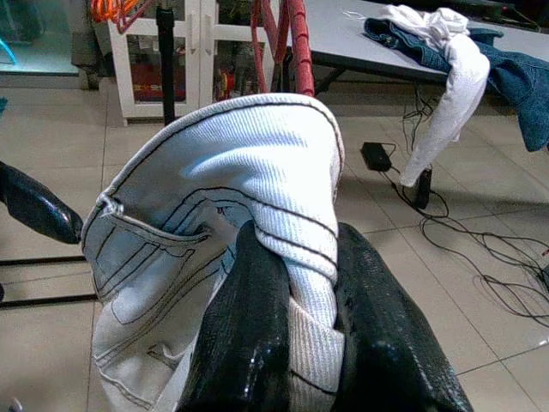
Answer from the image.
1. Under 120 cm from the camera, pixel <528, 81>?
Yes.
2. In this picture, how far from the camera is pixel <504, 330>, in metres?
1.043 m or so.
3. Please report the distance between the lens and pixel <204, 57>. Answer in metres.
The camera is 1.527 m from pixel <204, 57>.
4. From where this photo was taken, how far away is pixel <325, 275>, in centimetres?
Estimated at 6.5 cm.
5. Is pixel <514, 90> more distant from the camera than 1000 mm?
No.
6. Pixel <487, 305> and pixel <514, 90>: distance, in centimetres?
Around 71.7 cm, point to point.
